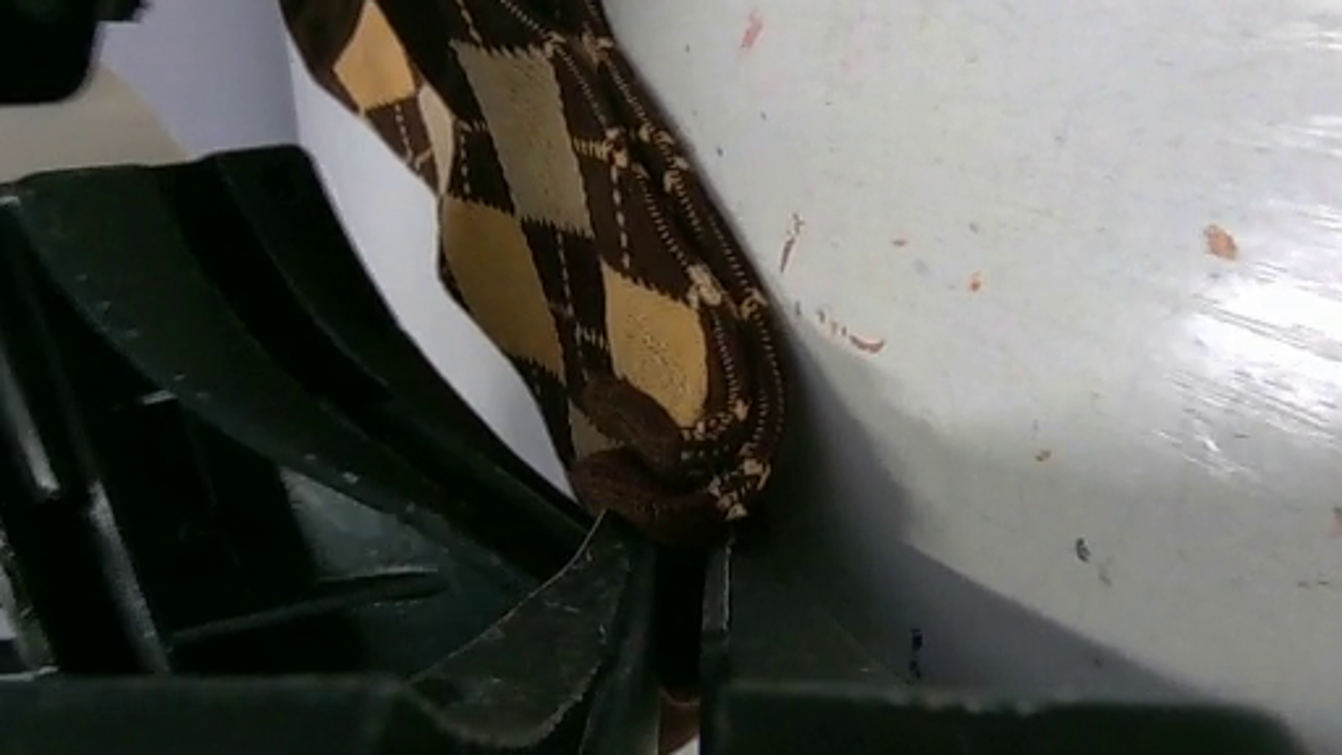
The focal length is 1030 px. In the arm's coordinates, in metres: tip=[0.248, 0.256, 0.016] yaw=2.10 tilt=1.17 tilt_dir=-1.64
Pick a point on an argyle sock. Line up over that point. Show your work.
Argyle sock: at (439, 9)
Where the gripper would land: (748, 488)
Offset right in the image ≈ -0.076 m
Offset up in the image ≈ 0.068 m
Image right, in the arm's axes = (cos(yaw), sin(yaw)) = (cos(2.10), sin(2.10)) = (-0.505, 0.863)
Image up, in the arm's axes = (-sin(yaw), cos(yaw)) = (-0.863, -0.505)
Move = offset right · image right + offset up · image up = -0.076 · (-0.505, 0.863) + 0.068 · (-0.863, -0.505) = (-0.020, -0.100) m
New position = tip + move = (0.248, 0.256) + (-0.020, -0.100) = (0.228, 0.156) m
Length of the move = √((-0.020)² + (-0.100)²) = 0.102 m
Lined up already (within 0.02 m)? 0.102 ≥ 0.02, so no
